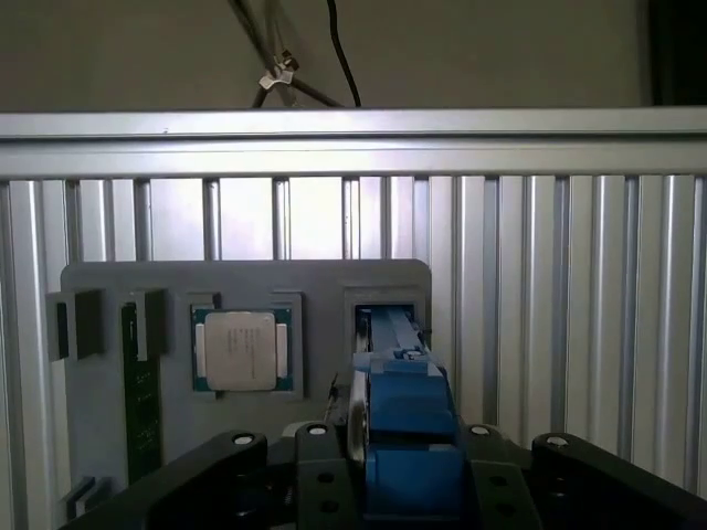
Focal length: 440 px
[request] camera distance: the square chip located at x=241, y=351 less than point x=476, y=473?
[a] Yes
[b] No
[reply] b
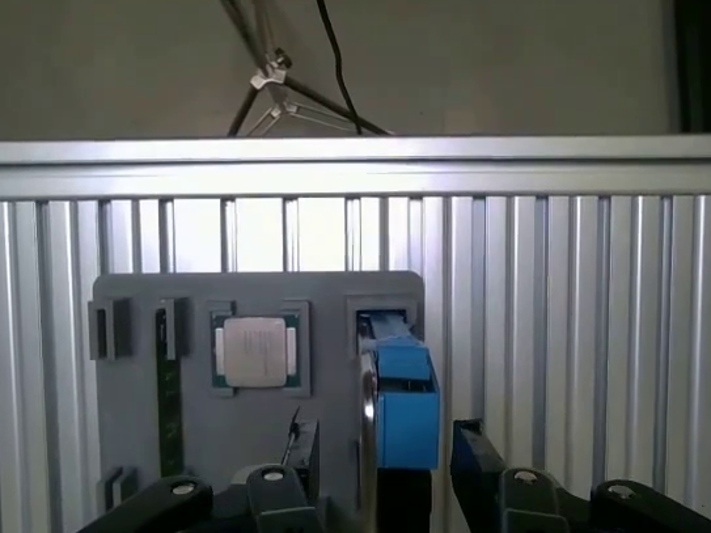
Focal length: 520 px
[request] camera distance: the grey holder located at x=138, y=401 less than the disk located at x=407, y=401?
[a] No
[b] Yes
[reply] a
